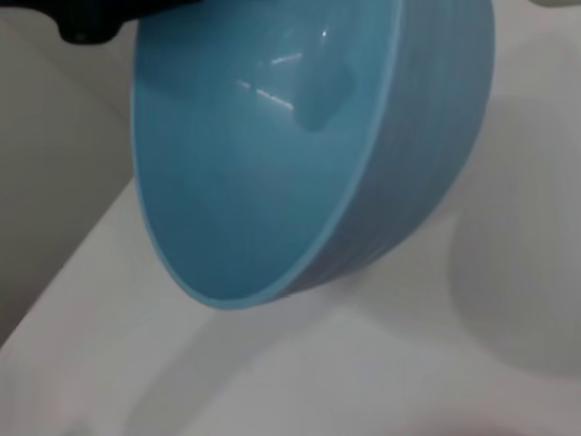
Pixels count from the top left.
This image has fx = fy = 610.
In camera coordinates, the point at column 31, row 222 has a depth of 1.28 metres.
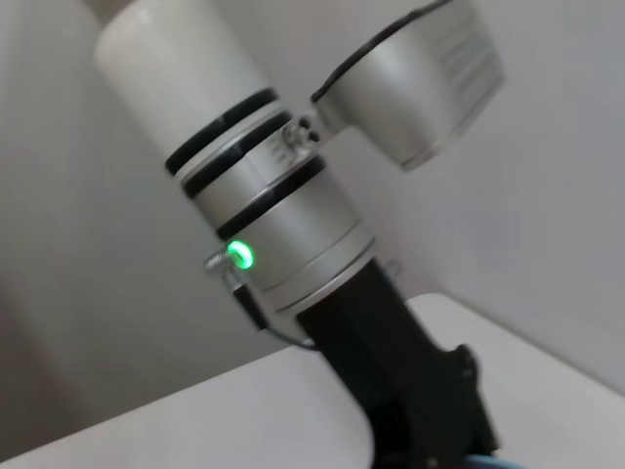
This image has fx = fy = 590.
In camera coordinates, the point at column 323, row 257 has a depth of 0.27 metres.
